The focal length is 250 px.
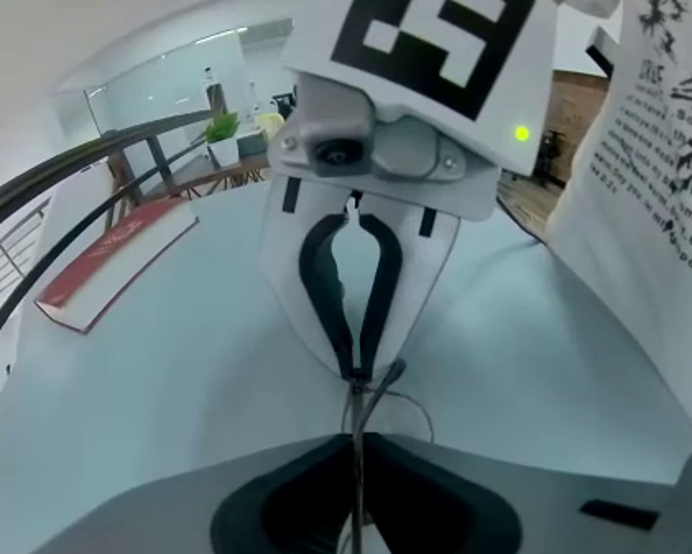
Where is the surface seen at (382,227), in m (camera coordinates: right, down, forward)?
(0.019, -0.027, 0.133)

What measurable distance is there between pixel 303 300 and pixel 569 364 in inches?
8.11

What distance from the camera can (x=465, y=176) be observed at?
0.402 feet

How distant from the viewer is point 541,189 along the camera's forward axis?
96.62 inches

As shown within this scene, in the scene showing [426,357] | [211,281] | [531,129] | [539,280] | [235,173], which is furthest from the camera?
[235,173]

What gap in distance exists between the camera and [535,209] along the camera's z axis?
2064 mm

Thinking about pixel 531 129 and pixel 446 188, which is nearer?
pixel 531 129

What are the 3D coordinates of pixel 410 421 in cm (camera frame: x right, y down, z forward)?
(3.9, 8.8, 13.2)

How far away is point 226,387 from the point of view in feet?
0.544

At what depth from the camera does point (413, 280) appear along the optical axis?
0.437 ft

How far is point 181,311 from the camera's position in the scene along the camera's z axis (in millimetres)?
241

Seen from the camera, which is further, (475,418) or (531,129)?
(475,418)

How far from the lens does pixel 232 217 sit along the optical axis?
0.421 m

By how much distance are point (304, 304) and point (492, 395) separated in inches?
5.38

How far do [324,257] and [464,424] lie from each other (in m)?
0.135

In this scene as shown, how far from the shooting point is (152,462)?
119 millimetres

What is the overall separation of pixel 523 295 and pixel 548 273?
61 millimetres

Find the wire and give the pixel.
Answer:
(357, 470)
